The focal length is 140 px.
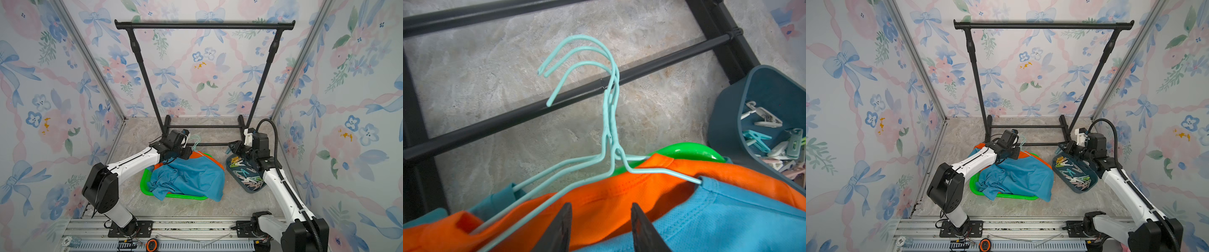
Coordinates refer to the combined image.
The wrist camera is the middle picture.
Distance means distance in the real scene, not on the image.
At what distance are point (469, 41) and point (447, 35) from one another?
0.097 feet

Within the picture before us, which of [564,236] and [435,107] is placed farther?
[435,107]

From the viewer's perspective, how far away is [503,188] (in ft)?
0.633

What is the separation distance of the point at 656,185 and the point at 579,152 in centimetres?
12.7

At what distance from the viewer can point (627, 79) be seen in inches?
9.13

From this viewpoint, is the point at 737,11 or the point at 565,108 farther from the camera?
the point at 737,11

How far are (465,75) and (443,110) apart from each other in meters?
0.055

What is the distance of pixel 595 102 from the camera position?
0.786ft

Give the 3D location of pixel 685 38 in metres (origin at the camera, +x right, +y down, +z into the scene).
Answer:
(0.183, -0.181, 0.305)

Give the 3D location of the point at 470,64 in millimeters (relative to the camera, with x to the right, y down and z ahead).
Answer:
(-200, -91, 214)

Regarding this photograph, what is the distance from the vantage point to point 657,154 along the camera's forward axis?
0.417ft

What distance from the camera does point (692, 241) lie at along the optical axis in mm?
110

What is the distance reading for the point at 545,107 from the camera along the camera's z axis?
7.65 inches

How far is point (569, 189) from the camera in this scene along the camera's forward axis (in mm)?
105

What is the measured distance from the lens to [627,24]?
0.283 m

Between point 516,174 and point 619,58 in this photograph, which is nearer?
point 516,174
